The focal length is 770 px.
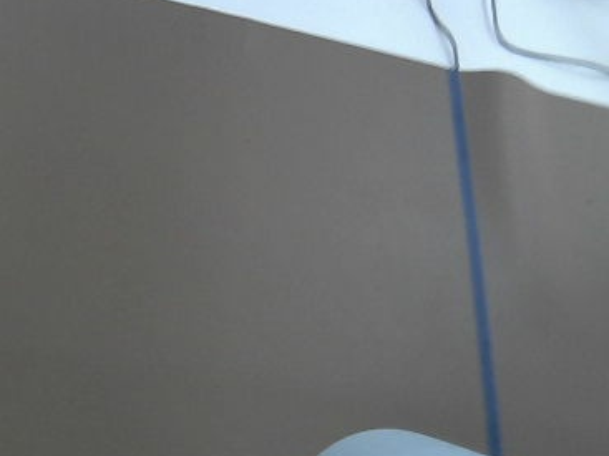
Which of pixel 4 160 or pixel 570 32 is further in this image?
pixel 570 32

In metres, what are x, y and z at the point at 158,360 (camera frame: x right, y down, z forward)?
(-0.097, 0.089, 0.508)

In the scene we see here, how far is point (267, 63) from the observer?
27.55 inches

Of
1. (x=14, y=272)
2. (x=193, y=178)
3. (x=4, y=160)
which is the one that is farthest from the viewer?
(x=193, y=178)

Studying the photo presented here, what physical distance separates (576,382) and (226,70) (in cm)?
40.2

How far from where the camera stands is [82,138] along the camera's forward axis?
0.567 meters

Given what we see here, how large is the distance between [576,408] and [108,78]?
1.546 ft

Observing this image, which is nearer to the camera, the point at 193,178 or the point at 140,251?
the point at 140,251

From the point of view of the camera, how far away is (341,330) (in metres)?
0.590

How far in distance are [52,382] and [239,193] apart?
0.217 meters

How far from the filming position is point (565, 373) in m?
0.677

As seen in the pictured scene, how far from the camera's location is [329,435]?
54.0cm

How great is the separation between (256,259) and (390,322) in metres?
0.120

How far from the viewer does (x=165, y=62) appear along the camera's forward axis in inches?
25.36

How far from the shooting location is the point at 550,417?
2.118 feet

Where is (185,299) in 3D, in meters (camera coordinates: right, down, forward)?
(-0.085, 0.051, 0.541)

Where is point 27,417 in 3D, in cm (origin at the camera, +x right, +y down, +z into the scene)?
(-16.6, 11.3, 44.9)

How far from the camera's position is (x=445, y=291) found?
2.165ft

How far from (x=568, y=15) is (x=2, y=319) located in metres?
0.912

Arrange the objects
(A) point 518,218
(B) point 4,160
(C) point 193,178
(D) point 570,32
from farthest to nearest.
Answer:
1. (D) point 570,32
2. (A) point 518,218
3. (C) point 193,178
4. (B) point 4,160

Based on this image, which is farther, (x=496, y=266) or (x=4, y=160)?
(x=496, y=266)

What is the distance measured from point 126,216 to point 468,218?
1.063 feet

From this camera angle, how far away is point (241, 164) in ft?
2.056
